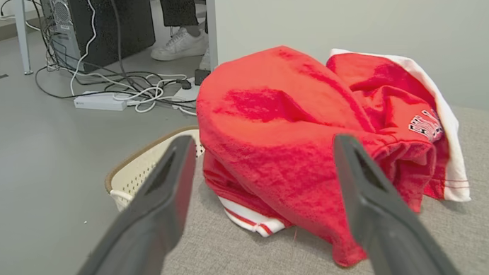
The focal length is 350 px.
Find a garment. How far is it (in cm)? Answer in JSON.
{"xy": [280, 102], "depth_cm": 29.4}
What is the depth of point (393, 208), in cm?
7.6
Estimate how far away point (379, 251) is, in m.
0.073
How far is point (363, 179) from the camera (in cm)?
8.6
